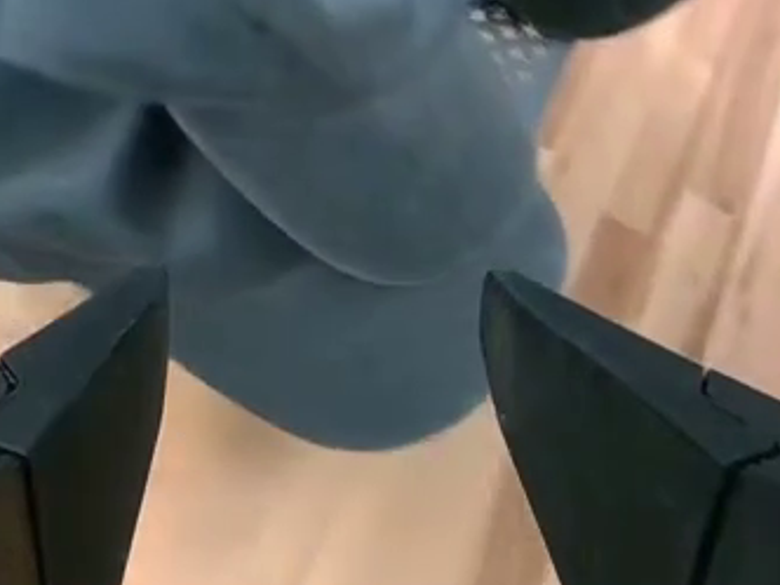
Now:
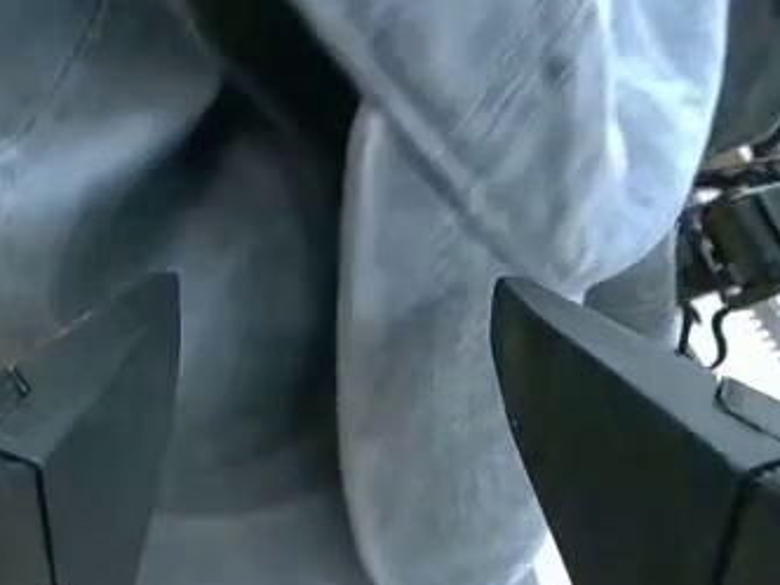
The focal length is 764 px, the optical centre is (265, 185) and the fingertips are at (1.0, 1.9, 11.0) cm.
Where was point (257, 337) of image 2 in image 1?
[234, 226]
